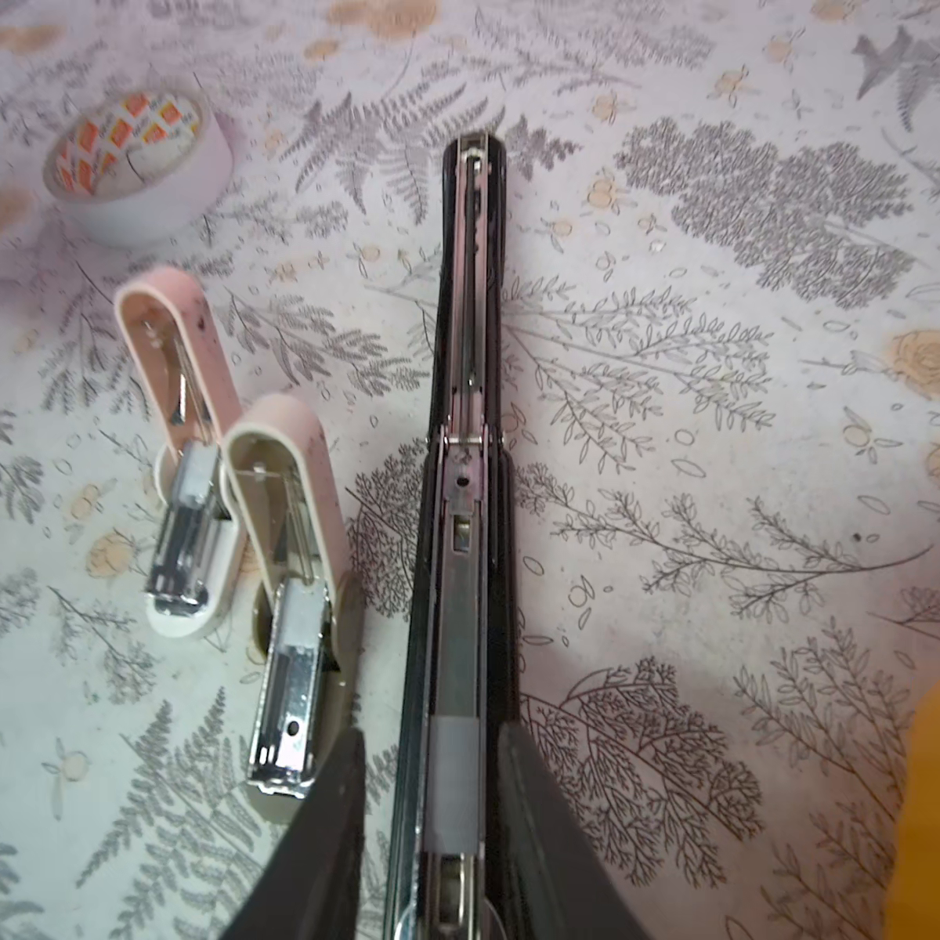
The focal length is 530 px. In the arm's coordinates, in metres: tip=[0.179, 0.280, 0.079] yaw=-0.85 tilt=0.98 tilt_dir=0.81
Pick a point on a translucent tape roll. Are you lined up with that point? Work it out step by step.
Translucent tape roll: at (141, 161)
Spot straight below the gripper: (449, 761)
Offset right in the image: about -0.174 m
Offset up in the image: about 0.288 m
Image right, in the arm's axes = (cos(yaw), sin(yaw)) = (cos(-0.85), sin(-0.85)) = (0.660, -0.751)
Image up, in the arm's axes = (-sin(yaw), cos(yaw)) = (0.751, 0.660)
Move = offset right * image right + offset up * image up = -0.174 * (0.660, -0.751) + 0.288 * (0.751, 0.660) = (0.101, 0.321) m
Goal = tip + move = (0.179, 0.280) + (0.101, 0.321) = (0.280, 0.601) m
Distance to move = sqrt(0.101^2 + 0.321^2) = 0.337 m
Lined up (within 0.02 m)? 0.337 >= 0.02, so no
